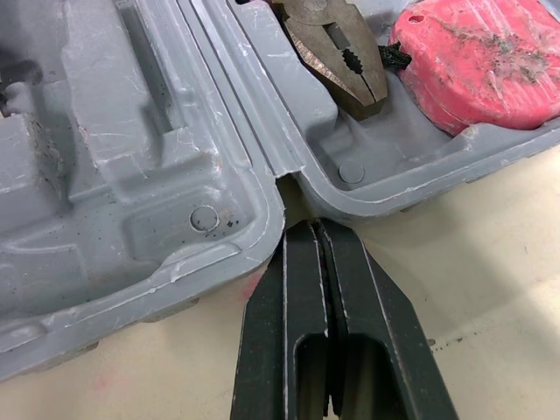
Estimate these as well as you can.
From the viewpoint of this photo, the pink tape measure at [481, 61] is 10.9 cm away.
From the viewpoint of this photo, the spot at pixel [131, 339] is 9.1 cm away.
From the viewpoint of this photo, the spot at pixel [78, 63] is 10.5 cm away.
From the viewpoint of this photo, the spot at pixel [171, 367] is 9.1 cm away.
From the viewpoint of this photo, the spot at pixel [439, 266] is 10.8 cm away.
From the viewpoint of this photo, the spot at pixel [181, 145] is 10.1 cm away.
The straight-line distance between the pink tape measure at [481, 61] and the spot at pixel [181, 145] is 9.8 cm.
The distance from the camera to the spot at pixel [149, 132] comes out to 9.8 cm.
